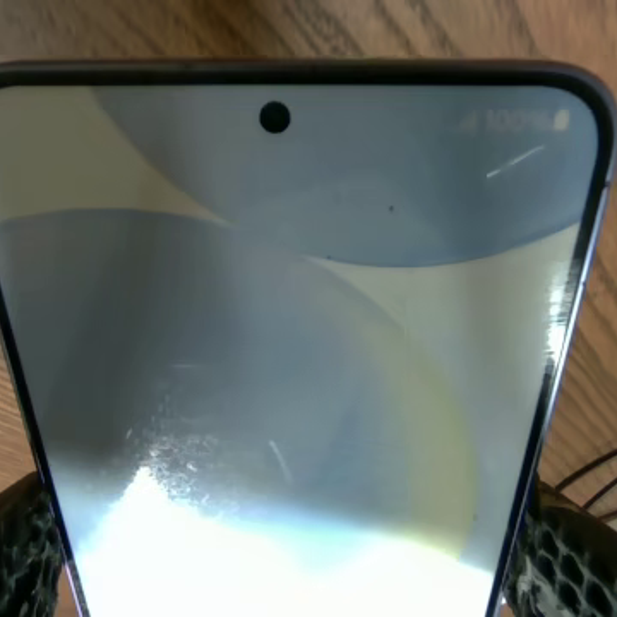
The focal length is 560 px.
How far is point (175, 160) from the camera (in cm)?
6.5
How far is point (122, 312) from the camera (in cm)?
7.4
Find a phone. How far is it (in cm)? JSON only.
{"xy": [285, 239], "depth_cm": 6.9}
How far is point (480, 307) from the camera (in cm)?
7.1
